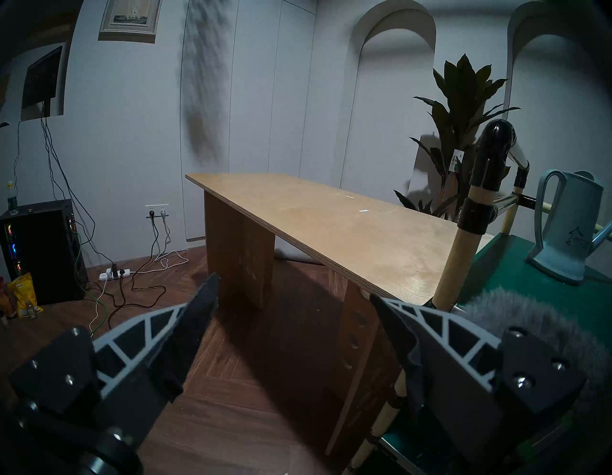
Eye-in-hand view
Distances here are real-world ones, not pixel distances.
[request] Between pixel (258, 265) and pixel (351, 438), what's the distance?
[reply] About 0.95 m.
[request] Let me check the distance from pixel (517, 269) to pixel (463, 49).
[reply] About 1.60 m.
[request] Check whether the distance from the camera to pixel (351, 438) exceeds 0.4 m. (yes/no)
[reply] Yes.
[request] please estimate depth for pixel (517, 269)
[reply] About 0.38 m.
